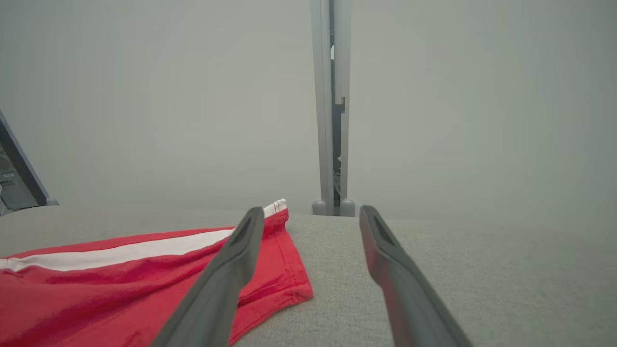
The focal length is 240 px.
Q: distance camera the surface at x=165, y=283
(Unit: cm) Return JSON.
A: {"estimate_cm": 22.3}
Q: What depth would a depth sensor at the camera report for the surface at x=207, y=78 in cm? Return JSON.
A: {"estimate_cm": 55.8}
Q: How far does the surface at x=226, y=287 sit from the surface at x=307, y=157 in cm? Return JSON.
A: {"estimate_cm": 55.5}
Q: farther from camera: the surface at x=481, y=76 or the surface at x=226, y=287? Return JSON.
A: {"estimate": "surface at x=481, y=76"}
Q: From this vantage point, how far off is the surface at x=534, y=167 in cm? Return JSON.
A: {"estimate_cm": 52.0}
Q: Are the camera and the surface at x=307, y=157 separated by more than 30 centimetres? Return JSON.
A: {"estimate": true}
